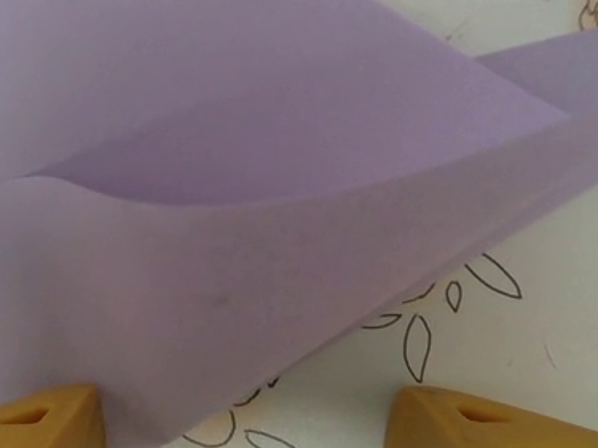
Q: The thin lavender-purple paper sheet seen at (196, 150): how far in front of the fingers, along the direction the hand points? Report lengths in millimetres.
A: 5 mm.
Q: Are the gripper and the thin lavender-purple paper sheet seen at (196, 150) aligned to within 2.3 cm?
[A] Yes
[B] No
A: B
